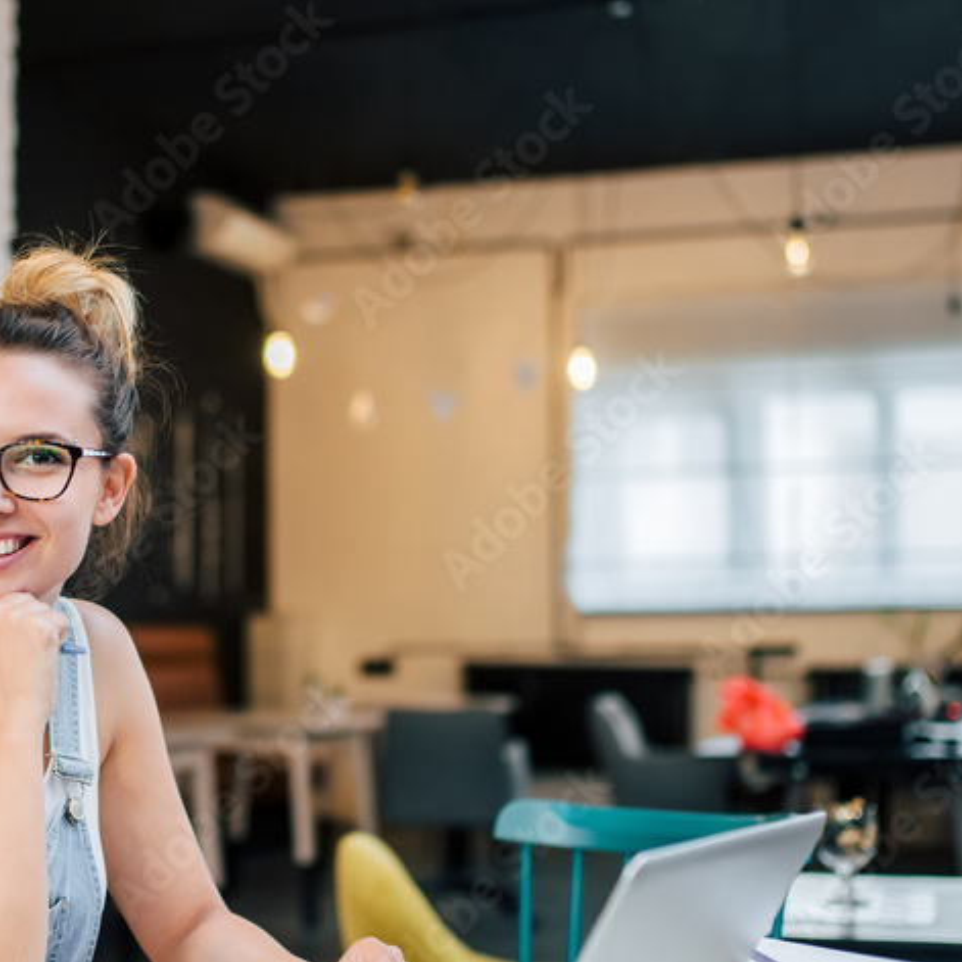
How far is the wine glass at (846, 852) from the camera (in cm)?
272.3
